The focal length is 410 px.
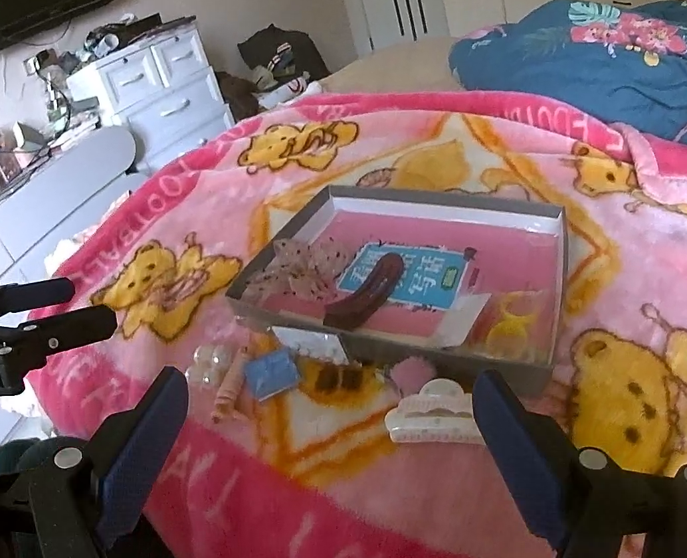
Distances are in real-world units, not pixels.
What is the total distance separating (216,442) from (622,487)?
0.30 meters

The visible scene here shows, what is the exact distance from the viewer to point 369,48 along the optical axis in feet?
10.60

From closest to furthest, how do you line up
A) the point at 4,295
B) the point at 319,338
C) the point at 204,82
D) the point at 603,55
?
1. the point at 4,295
2. the point at 319,338
3. the point at 603,55
4. the point at 204,82

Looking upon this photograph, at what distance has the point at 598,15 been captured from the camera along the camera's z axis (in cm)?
51.6

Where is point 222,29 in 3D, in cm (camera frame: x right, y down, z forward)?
(-68.1, -142.3, 194.3)

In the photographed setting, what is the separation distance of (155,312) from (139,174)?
3.647ft

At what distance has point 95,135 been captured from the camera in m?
1.13

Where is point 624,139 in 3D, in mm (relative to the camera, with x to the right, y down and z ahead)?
(410, -197, 464)

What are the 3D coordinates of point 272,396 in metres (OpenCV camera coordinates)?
(-0.060, 0.101, 0.337)

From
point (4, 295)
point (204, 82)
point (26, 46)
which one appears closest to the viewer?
point (4, 295)

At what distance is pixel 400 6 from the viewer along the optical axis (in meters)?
2.84

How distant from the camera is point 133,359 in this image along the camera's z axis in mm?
392

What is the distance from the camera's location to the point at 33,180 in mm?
962

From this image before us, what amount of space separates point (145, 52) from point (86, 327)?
1550mm

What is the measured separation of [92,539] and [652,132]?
738mm

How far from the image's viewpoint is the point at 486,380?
11.2 centimetres

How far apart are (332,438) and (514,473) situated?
0.22m

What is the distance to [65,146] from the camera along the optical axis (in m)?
1.13

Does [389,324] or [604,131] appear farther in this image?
[604,131]

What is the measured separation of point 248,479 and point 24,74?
1.69 metres

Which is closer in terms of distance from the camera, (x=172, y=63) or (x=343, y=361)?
(x=343, y=361)

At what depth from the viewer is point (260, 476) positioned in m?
0.28

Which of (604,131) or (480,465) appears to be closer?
(480,465)
